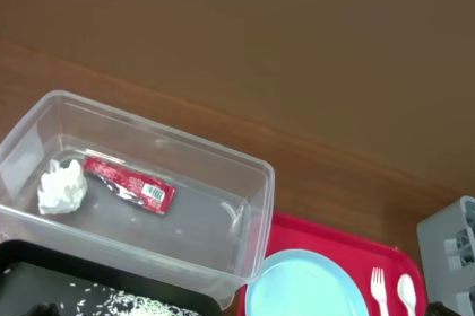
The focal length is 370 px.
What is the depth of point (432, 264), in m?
0.61
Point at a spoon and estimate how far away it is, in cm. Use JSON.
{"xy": [406, 288], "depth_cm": 57.8}
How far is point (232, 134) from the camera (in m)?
0.67
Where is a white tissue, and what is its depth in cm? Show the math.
Position in the image: (61, 190)
Edges: (62, 167), (62, 212)
Span in the image = 212 - 167 = 45 px
Physical span ~ 5.7 cm
Distance from the camera = focal length * physical span / span in the image = 370 * 5.7 / 45 = 46.9 cm
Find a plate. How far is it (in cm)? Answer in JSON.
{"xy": [305, 308], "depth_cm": 51.2}
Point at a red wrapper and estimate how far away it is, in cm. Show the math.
Position in the image: (143, 190)
Edges: (121, 197), (132, 171)
Span in the image = sqrt((132 - 121)**2 + (197 - 171)**2) = 28 px
Physical span ~ 4.2 cm
Distance from the camera = focal length * physical span / span in the image = 370 * 4.2 / 28 = 55.5 cm
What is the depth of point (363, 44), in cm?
56.4
